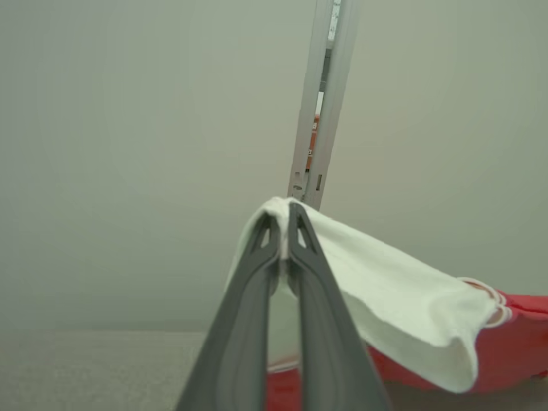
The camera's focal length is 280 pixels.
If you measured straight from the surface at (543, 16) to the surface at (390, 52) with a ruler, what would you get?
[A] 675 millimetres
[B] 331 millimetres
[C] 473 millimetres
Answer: B
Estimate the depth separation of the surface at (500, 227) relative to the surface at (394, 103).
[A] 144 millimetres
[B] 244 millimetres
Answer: A
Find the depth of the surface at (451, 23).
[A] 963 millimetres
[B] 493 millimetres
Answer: B
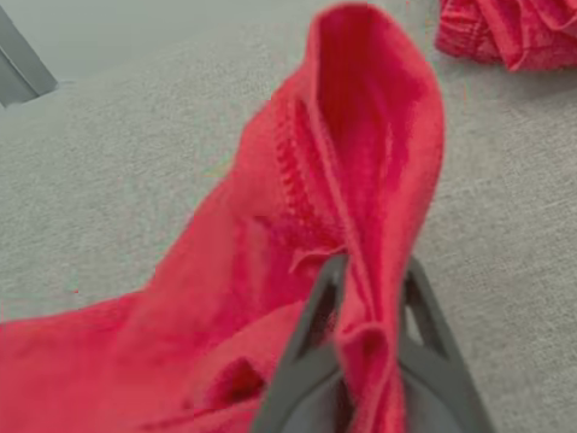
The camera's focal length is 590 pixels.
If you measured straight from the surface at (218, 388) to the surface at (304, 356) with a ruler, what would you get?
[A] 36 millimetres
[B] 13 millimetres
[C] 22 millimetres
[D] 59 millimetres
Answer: D
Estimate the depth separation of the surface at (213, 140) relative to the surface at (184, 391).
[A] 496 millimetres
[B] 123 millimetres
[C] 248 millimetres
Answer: B
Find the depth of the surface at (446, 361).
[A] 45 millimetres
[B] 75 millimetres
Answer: B
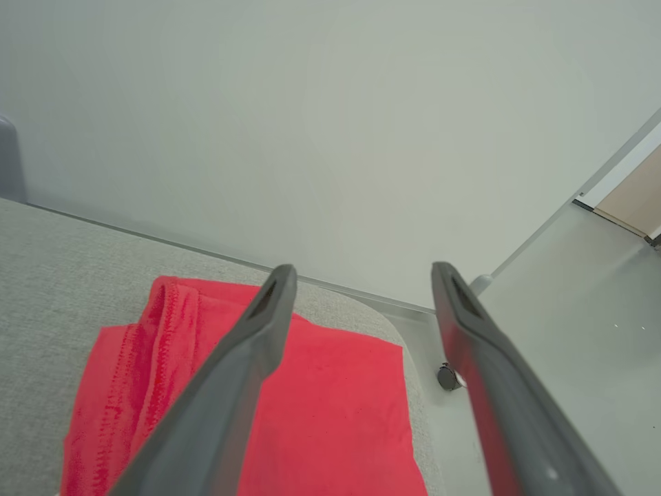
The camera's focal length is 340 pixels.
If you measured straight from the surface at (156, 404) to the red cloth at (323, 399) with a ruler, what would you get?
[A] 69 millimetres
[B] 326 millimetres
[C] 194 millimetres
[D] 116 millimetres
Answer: D
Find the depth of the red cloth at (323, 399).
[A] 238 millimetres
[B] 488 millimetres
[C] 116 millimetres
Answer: A
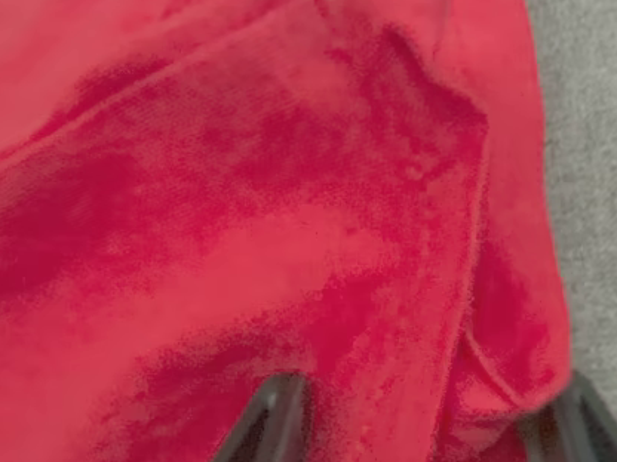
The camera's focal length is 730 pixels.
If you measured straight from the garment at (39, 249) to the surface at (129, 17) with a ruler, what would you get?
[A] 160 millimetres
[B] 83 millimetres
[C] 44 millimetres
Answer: B
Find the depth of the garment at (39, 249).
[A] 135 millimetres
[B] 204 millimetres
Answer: A
